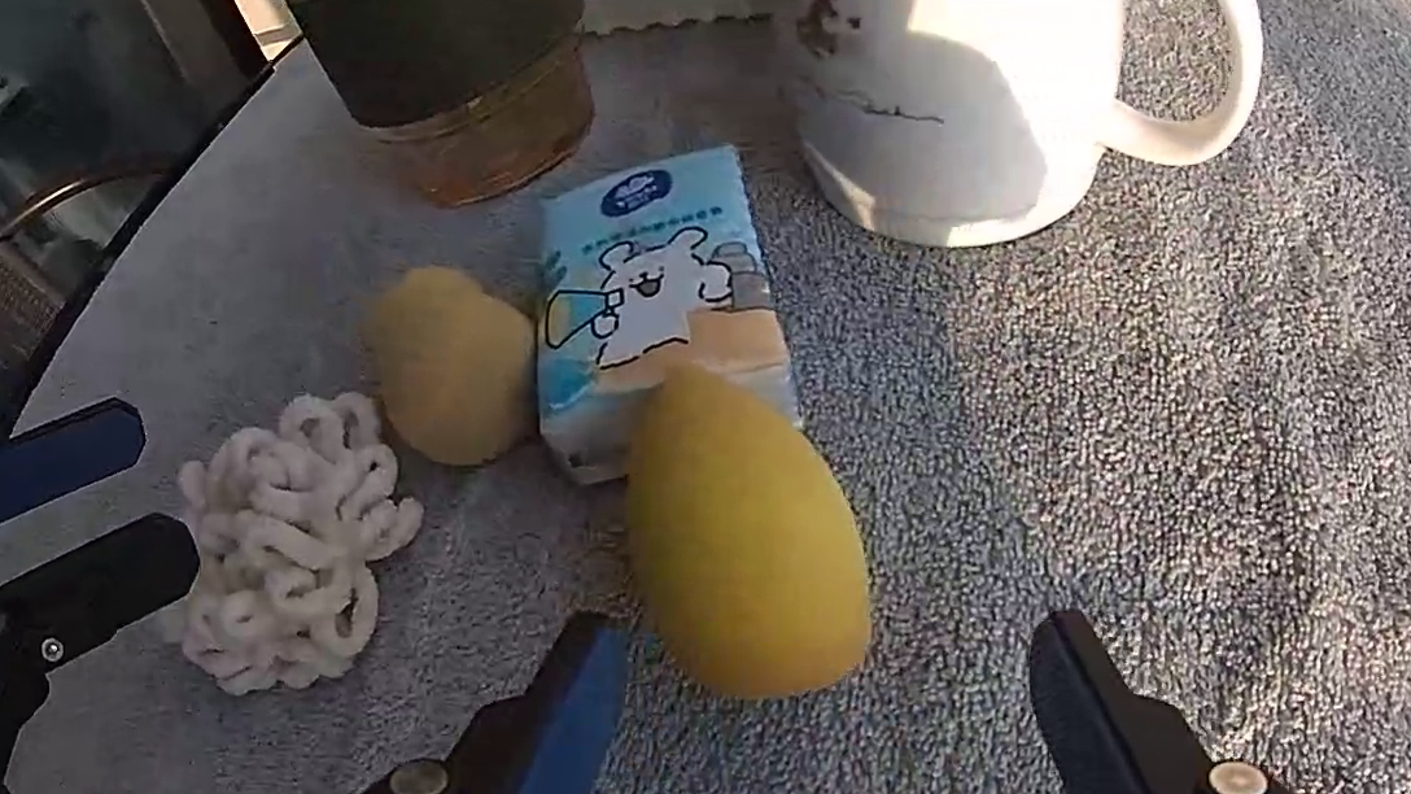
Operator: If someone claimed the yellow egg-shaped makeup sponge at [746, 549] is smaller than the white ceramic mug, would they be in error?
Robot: no
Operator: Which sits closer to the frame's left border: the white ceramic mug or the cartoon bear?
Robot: the cartoon bear
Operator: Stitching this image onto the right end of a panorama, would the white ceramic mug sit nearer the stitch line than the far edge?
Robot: no
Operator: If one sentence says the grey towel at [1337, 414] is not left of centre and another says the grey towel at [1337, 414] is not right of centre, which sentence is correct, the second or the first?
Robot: the first
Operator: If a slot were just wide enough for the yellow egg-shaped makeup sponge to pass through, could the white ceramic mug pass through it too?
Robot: no
